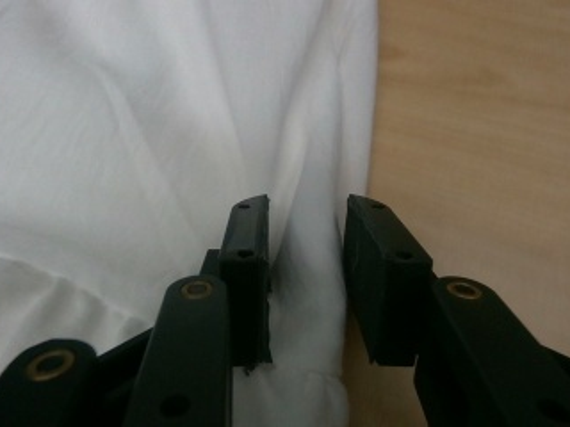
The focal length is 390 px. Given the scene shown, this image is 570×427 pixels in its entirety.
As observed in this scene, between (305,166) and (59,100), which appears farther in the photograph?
(59,100)

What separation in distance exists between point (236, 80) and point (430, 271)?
0.121 metres

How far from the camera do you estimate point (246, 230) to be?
8.6 cm

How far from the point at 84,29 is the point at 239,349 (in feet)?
0.575

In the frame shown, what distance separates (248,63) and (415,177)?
84 millimetres

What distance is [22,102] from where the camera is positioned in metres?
0.169

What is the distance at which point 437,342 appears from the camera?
2.70 inches

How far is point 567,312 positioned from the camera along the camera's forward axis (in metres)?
0.118

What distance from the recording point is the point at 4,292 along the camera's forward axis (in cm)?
12.4

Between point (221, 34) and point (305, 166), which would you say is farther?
point (221, 34)

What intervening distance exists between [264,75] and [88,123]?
78 millimetres

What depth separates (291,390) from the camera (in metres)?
0.088

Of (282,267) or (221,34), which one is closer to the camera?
(282,267)

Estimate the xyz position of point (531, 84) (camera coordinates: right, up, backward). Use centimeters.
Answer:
(9.0, 4.7, -14.4)

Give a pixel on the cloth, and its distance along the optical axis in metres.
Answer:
(161, 134), 0.158 metres

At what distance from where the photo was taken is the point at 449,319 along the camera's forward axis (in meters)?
0.064

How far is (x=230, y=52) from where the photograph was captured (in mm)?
168

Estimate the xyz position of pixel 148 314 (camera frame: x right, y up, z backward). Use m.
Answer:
(-0.041, -0.030, -0.115)
